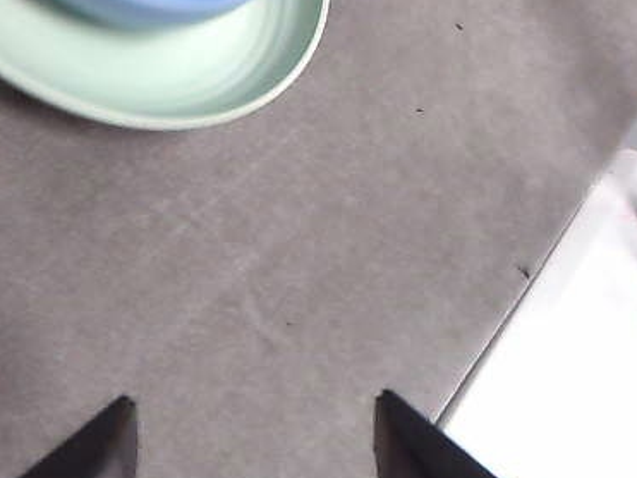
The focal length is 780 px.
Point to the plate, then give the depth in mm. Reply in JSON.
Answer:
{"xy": [126, 74], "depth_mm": 350}

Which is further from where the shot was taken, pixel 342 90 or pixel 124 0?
pixel 342 90

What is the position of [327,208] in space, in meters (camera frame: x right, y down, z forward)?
(0.004, -0.015, 0.386)

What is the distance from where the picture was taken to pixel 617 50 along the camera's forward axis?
568 millimetres

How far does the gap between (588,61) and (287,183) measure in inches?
10.81

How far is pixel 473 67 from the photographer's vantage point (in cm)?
48.3

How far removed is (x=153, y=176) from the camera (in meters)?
0.344

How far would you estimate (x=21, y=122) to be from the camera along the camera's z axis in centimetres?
32.1

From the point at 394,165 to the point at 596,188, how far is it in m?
0.150

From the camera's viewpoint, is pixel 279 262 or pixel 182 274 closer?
pixel 182 274

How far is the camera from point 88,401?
292 millimetres

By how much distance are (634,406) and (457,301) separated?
0.386 feet

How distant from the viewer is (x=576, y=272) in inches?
17.89

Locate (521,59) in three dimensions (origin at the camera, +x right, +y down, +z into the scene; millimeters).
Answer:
(129, -115, 510)

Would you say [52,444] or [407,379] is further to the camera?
[407,379]

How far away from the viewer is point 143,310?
1.040 ft

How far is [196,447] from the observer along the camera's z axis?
30.6 cm

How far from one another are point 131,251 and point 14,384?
0.073 meters
